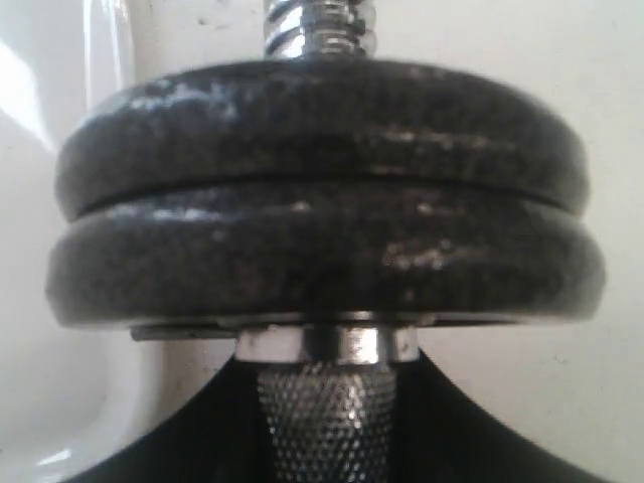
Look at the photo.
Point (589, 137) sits 6.7 in from the camera.
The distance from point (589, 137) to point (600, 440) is 3.8 in.
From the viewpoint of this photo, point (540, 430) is 5.7 in away.
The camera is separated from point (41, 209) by 6.9 in.
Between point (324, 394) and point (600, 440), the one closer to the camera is point (324, 394).
